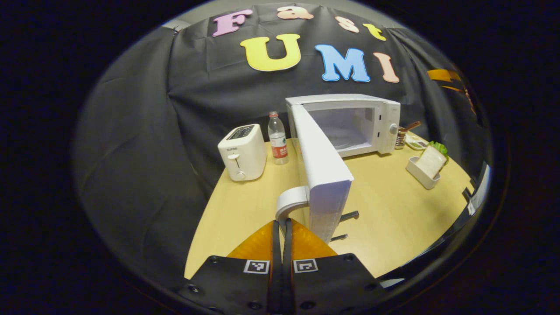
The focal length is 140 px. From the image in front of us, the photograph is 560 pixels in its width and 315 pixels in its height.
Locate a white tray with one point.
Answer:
(421, 173)

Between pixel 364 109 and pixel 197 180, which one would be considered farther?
pixel 197 180

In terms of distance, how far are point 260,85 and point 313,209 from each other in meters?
0.752

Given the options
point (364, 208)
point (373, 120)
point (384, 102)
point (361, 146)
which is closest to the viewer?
point (364, 208)

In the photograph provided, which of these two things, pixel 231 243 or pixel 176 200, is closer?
pixel 231 243

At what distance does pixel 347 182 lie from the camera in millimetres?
89

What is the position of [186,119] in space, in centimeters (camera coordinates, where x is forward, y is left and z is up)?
(65.1, 55.9, 27.4)

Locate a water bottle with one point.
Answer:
[278, 138]

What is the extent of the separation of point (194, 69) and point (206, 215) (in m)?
0.854

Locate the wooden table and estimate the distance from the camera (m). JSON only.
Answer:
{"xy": [393, 214], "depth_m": 0.272}

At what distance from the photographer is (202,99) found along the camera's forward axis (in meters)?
0.624

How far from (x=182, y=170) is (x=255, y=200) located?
55.2 cm

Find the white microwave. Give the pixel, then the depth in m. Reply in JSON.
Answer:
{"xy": [350, 120], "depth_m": 0.629}

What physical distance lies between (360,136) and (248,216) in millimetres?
616

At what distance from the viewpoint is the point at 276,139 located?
1.786ft

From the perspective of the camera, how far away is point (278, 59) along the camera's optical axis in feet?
1.918

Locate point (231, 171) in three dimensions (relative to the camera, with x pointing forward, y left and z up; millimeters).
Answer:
(495, 184, -48)

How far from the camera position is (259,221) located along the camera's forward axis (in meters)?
0.349

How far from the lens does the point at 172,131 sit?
60.3cm

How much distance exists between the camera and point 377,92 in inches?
28.00

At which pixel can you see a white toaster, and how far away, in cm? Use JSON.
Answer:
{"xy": [242, 151], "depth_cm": 45.5}

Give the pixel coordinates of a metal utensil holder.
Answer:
(400, 135)

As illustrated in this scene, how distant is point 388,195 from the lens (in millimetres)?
338
